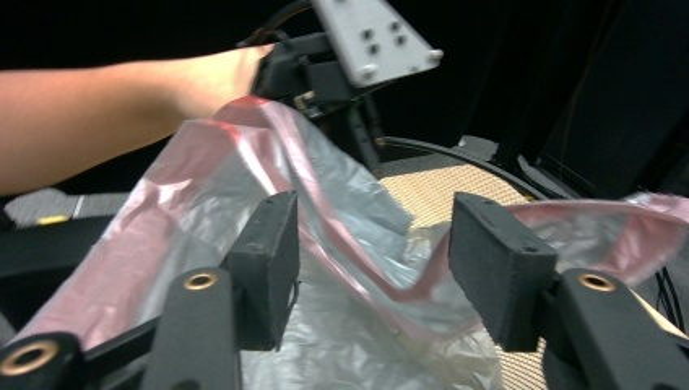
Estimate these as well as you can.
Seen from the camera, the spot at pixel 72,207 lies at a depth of 141 centimeters.
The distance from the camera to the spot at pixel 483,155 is 185 centimeters.
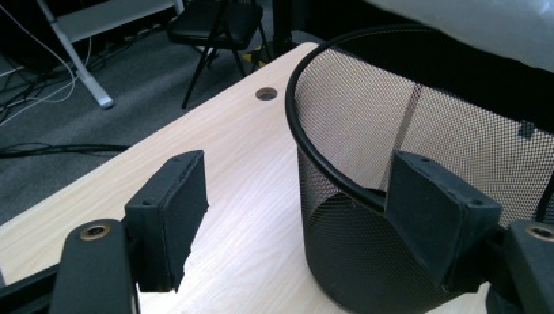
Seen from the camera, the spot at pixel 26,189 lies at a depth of 133 centimeters.
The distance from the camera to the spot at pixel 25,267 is 43 centimeters.
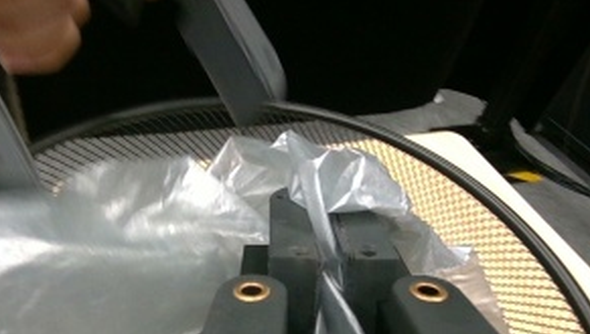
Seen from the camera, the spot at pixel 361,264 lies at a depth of 8 centimeters.
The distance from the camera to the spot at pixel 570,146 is 169 centimeters.
